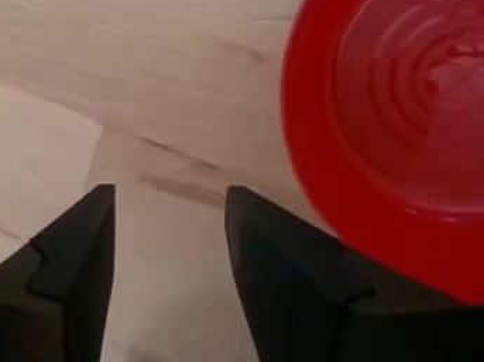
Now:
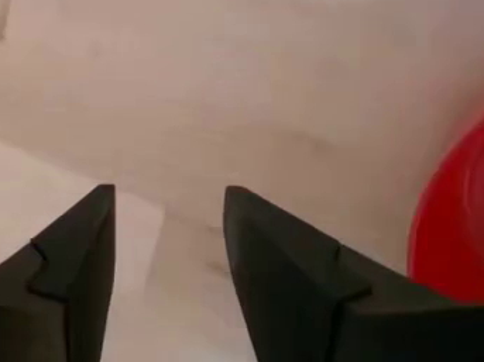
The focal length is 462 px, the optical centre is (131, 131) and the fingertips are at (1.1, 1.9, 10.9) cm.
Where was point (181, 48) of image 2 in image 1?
out of view
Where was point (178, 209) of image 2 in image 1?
[115, 123]
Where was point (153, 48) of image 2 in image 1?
out of view
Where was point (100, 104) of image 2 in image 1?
[38, 14]
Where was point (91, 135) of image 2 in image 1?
[27, 47]
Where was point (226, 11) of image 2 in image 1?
out of view
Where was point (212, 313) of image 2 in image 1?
[151, 231]
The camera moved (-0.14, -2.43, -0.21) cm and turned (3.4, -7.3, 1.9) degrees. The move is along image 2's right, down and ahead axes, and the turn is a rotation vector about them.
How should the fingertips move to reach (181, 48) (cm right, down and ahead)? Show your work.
Same point in image 1: out of view, so can't triangulate
Depth by eye: about 17.7 cm
Right of the camera = (x - centre x) * depth / focal length = (181 - 131) * 17.7 / 462 = 1.9 cm
Down from the camera = (y - centre y) * depth / focal length = (48 - 131) * 17.7 / 462 = -3.2 cm
Offset = (right, down, depth) - fingertips = (1.9, -3.2, 17.7) - (1.1, 1.9, 10.9) = (0.8, -5.1, 6.8) cm
Would closing now pinch that exact spot? no
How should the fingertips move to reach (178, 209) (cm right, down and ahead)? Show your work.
Same point in image 1: (115, 123)
Lens distortion: small
Without the rotation = (115, 123) rotated by (-3.4, 7.3, -1.9) degrees = (174, 150)
Disparity in y = 150 - 209 = -59 px
Pixels from centre = 150 - 131 = 19 px
Depth = (focal length * move down - pixels from centre * move ahead) / disparity = (462 * (-2.43) - 19 * (-0.21)) / (-59) = (-1122.66 - (-3.99)) / (-59) = -1118.67 / (-59) = 19.0 cm
Right of the camera = (x - centre x) * depth / focal length = (178 - 131) * 19.0 / 462 = 1.9 cm
Down from the camera = (y - centre y) * depth / focal length = (209 - 131) * 19.0 / 462 = 3.2 cm
Offset = (right, down, depth) - fingertips = (1.9, 3.2, 19.0) - (1.1, 1.9, 10.9) = (0.8, 1.3, 8.1) cm
Would closing now pinch that exact spot? no
